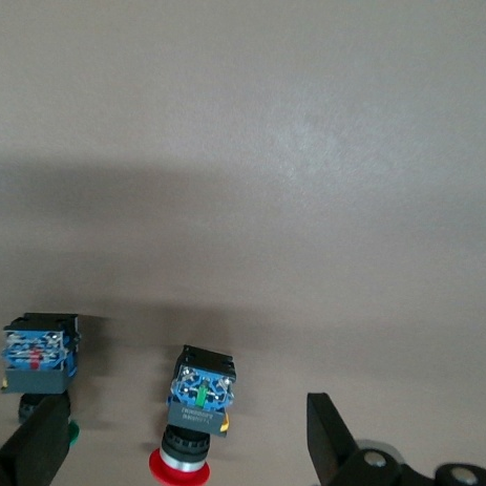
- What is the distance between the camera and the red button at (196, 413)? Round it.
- Approximately 9 in
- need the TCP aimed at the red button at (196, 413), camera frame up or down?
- Down
